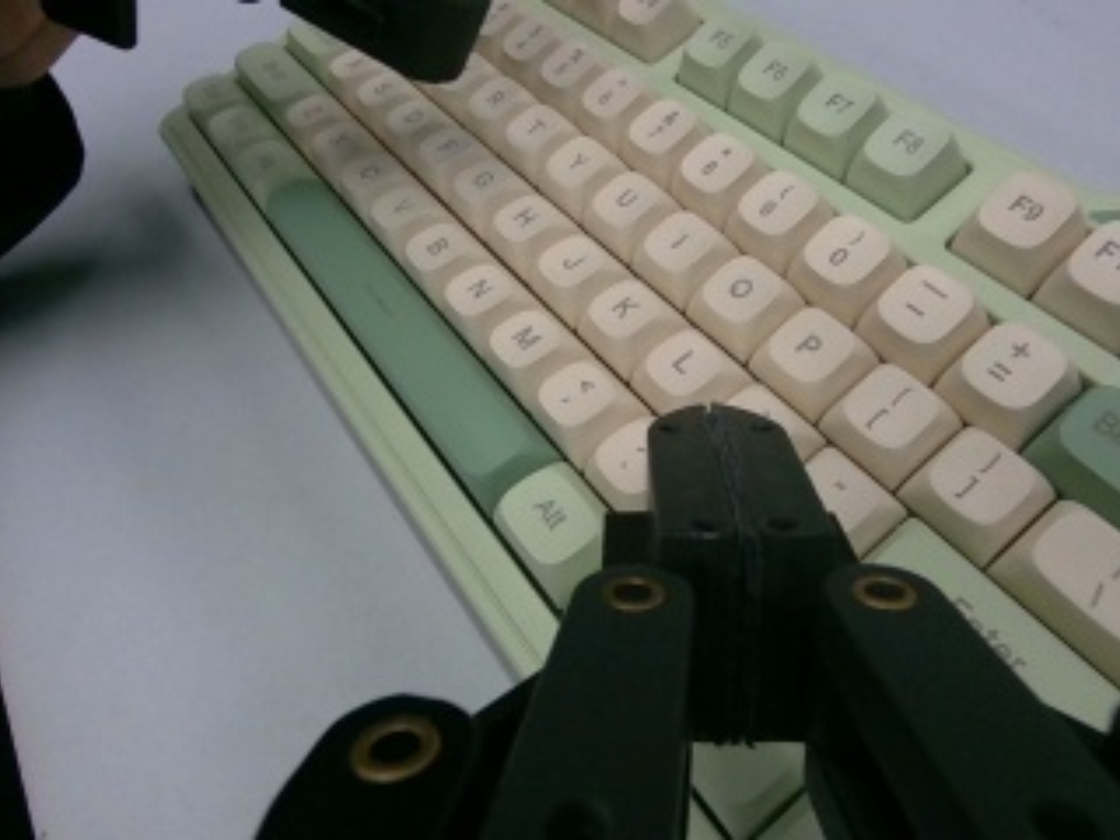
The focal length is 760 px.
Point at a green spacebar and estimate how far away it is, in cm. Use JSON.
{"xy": [491, 446], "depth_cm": 14.6}
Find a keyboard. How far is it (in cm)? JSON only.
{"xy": [642, 225], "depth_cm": 16.6}
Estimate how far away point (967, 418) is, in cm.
13.0
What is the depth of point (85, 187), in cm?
26.6
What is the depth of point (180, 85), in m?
0.29
